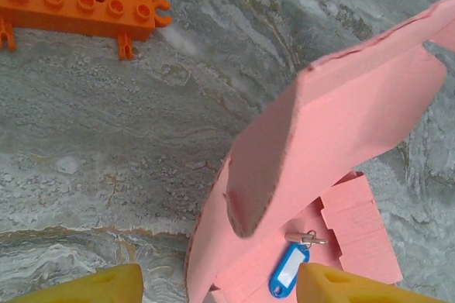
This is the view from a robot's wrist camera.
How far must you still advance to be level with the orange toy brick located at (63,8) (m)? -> Approx. 0.11 m
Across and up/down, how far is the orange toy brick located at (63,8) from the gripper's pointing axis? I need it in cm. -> 8 cm to the left and 8 cm up
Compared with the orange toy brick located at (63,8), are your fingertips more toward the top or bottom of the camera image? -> Bottom
